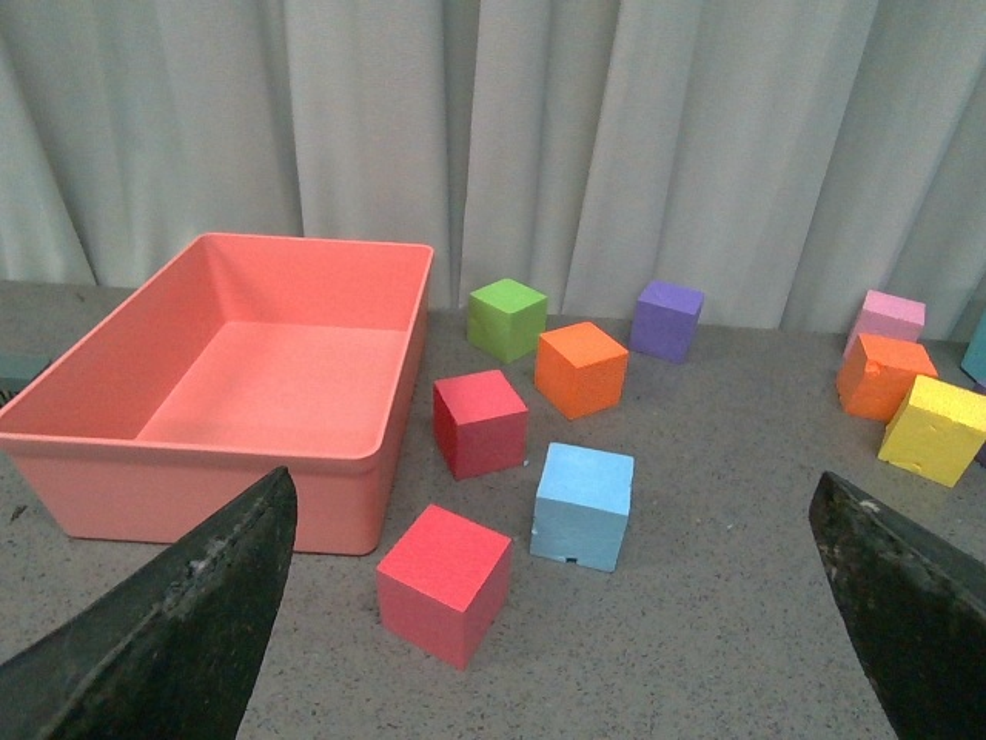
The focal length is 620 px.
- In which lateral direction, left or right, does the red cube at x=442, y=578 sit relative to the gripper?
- Left.
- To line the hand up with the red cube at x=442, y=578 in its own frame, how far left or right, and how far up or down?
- Left by 0.038 m, down by 0.207 m.
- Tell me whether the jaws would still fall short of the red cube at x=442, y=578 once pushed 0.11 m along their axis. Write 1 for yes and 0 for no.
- 1
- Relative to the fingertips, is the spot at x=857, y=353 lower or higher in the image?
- Higher.
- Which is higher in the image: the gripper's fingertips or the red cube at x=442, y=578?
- The gripper's fingertips.
